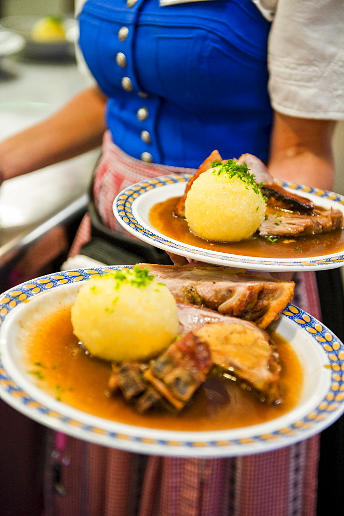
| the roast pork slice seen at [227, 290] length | 122 mm. |
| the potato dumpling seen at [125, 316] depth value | 511 mm. |
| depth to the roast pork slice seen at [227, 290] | 585 mm. |
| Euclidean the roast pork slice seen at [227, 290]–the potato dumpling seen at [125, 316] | 108 mm. |
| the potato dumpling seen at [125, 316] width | 76 mm. |
